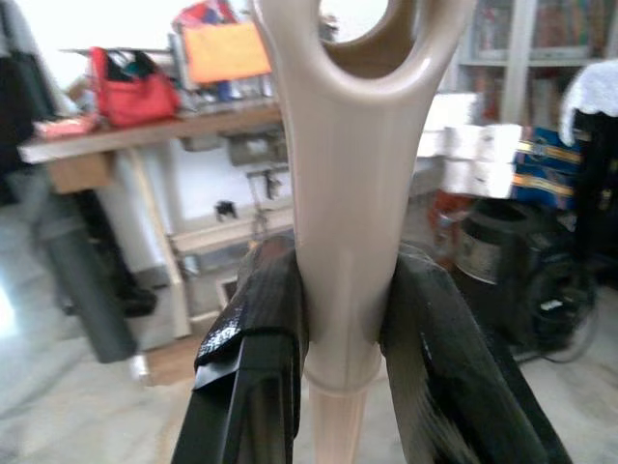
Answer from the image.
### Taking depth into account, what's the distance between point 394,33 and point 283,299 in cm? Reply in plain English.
~4.9cm

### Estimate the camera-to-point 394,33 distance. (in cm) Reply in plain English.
Roughly 6.5cm from the viewpoint.

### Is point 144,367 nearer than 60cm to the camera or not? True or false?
False.

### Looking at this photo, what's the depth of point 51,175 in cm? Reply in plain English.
I'd say 89.6cm.

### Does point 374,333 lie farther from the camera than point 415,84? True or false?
True.

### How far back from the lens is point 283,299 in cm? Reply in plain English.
It's 7.1cm away.

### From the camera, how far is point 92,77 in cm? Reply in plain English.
It's 95.0cm away.

